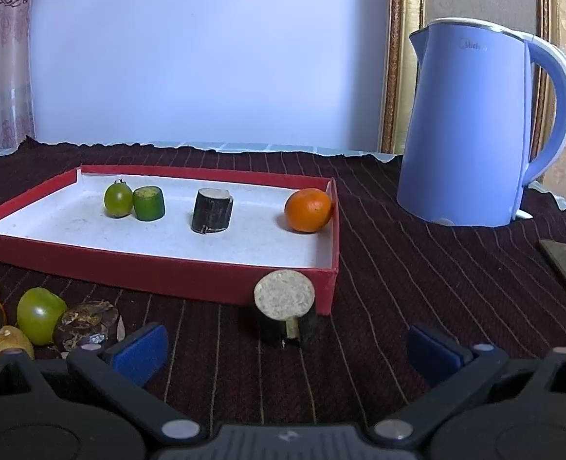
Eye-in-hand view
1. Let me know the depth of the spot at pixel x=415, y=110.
38.6 centimeters.
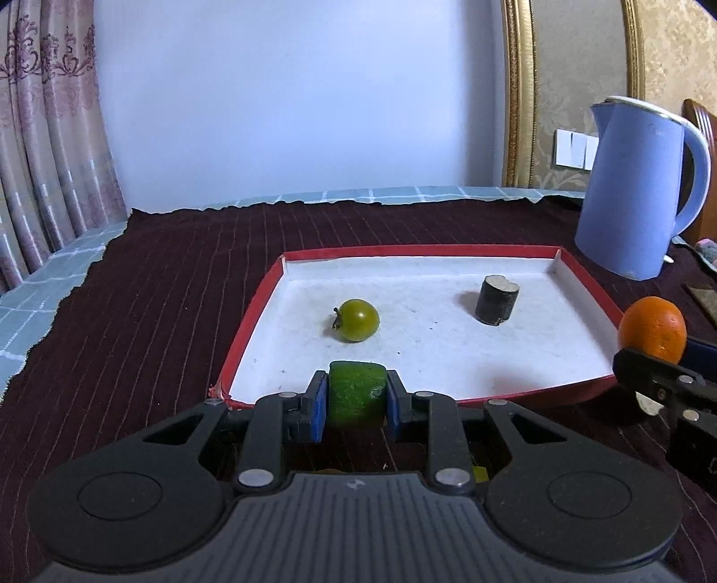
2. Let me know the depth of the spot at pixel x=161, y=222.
57.3 centimeters.
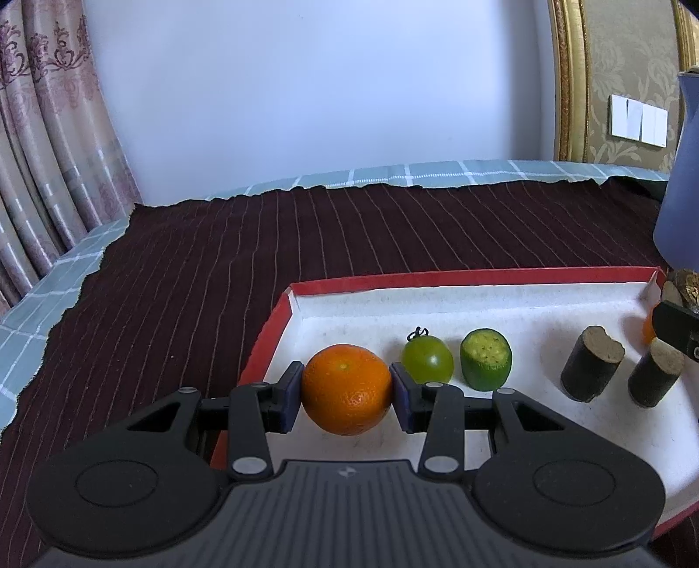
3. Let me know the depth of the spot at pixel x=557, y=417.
7.1 centimeters.
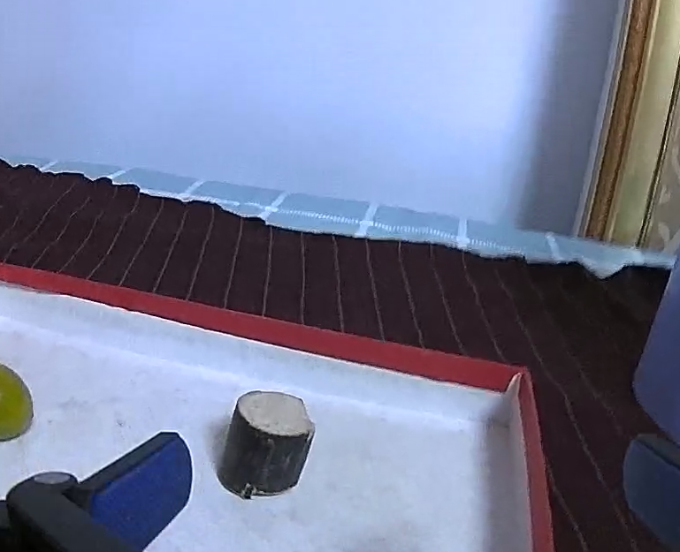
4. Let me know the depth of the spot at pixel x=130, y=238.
49.7 centimeters.
